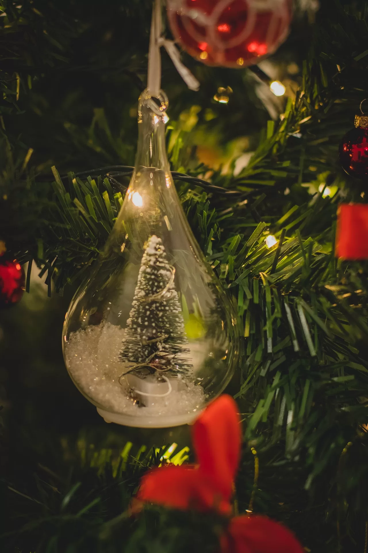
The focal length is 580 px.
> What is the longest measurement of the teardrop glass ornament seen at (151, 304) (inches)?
about 5.5 in
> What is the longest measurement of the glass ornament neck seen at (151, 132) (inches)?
about 1.3 in
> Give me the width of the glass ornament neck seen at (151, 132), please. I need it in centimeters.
about 1.1 cm
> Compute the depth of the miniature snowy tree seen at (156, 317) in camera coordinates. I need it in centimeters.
about 24.2 cm
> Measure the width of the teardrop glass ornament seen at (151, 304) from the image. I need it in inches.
about 2.7 in
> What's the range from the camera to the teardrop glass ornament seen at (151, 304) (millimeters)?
about 243 mm
